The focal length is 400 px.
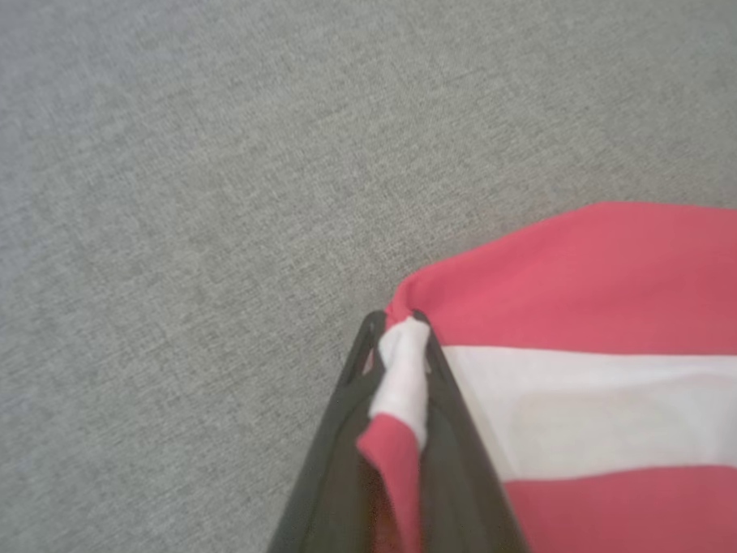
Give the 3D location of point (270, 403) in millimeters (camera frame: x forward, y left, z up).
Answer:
(120, 29, -38)

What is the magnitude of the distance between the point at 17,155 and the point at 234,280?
0.256 feet

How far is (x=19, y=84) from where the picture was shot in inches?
5.17

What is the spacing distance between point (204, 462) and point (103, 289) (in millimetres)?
59

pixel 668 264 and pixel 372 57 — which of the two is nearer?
pixel 668 264

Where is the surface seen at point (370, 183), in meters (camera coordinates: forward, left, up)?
(0.135, -0.001, 0.031)

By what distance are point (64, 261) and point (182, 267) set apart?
3.4 cm

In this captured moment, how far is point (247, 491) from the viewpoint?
0.116 meters

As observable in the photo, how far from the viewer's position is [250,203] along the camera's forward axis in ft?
0.424

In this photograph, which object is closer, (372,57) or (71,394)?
(71,394)

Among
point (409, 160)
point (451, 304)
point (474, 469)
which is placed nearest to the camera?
point (474, 469)

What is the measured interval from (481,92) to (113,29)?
5.13 inches

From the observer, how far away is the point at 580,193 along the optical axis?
0.472 feet

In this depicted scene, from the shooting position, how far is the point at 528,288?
0.120 m

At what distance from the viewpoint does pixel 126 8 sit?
0.141 meters

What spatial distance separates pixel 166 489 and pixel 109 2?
0.534 ft

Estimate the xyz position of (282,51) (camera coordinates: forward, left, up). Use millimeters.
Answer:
(142, 30, 79)

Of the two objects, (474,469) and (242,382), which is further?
(242,382)

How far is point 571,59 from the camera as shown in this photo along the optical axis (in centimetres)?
15.4

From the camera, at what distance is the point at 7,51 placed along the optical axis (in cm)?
13.4

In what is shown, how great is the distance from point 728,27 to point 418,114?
0.549 feet

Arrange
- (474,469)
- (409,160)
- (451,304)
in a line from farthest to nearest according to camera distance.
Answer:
1. (409,160)
2. (451,304)
3. (474,469)

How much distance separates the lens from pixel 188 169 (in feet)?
0.425
